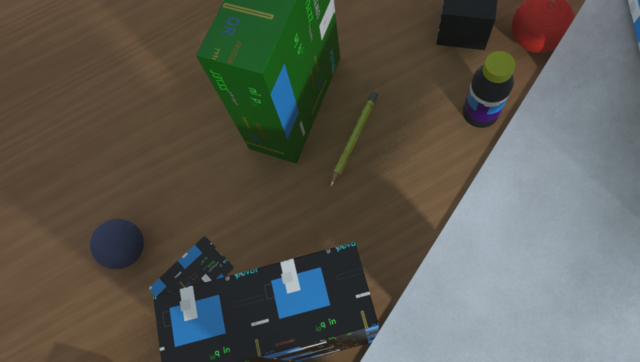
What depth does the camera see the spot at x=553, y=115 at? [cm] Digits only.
23.3

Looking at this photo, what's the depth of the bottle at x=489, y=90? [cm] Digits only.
54.3

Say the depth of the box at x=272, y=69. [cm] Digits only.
45.3

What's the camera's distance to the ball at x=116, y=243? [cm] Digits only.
55.4

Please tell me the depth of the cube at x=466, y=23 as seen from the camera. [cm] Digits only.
61.1

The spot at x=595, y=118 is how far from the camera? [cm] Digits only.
23.0

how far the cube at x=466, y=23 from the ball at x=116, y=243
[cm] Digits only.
47.2

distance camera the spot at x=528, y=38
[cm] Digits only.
60.6

